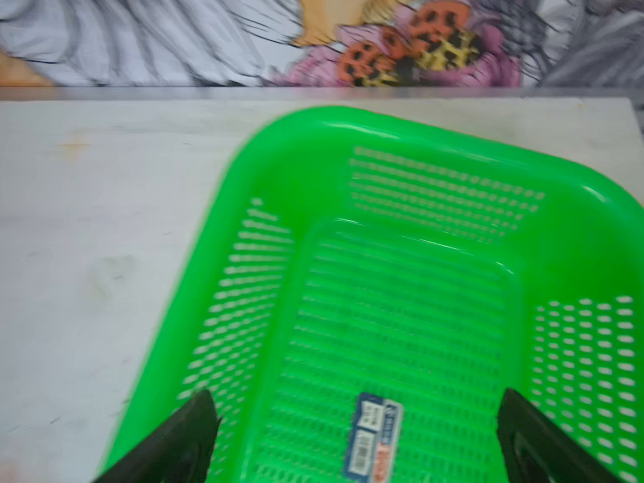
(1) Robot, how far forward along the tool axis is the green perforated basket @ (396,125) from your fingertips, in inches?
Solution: Approx. 5.4 inches
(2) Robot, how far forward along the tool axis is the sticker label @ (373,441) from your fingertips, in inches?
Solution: Approx. 2.8 inches
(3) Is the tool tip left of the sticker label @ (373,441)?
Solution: Yes
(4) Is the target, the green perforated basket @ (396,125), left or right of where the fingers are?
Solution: Right
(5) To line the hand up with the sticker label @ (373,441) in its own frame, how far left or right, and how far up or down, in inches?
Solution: 0.6 inches right / 5.5 inches down
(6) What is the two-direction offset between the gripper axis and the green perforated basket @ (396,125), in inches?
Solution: 1.1 inches right / 2.6 inches up
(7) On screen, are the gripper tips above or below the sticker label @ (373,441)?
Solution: Above
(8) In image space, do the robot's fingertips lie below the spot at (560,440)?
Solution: No
